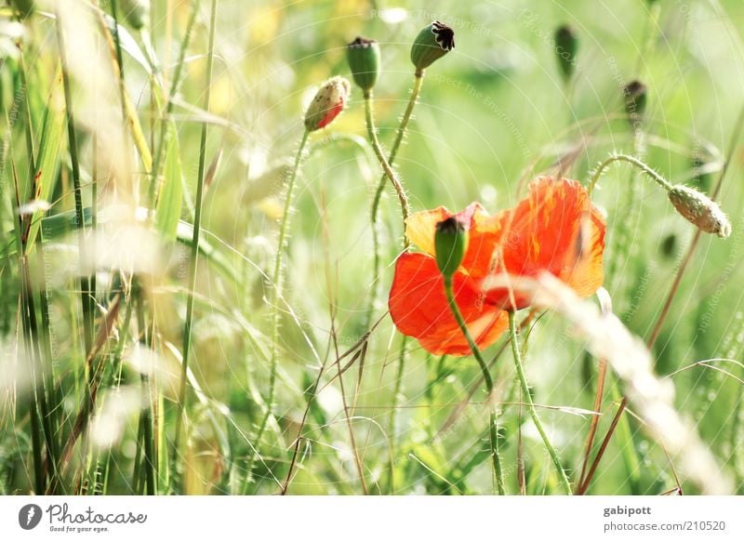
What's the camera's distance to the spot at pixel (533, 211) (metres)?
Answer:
0.357 metres
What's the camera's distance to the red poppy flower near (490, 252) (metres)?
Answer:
0.358 metres
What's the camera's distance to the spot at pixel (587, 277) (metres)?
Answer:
0.365 metres
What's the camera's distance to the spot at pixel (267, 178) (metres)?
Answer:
0.445 metres
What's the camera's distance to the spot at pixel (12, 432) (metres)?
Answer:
0.405 metres
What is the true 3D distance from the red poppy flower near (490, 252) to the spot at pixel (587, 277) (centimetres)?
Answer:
3.0 centimetres
